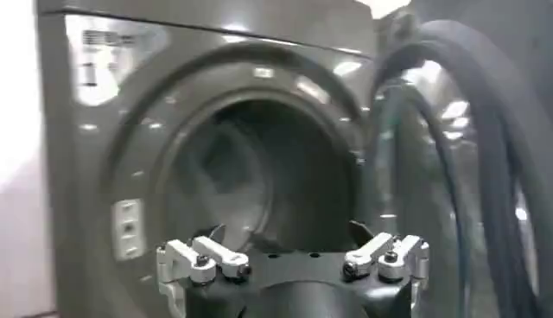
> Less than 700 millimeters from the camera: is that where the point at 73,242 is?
yes
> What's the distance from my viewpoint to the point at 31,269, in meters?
~0.948 meters
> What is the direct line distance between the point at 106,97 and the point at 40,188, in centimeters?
~80.8 centimeters
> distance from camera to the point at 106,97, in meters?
~0.403 meters
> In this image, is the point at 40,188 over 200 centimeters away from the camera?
no
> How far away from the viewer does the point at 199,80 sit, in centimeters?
~47.1 centimeters
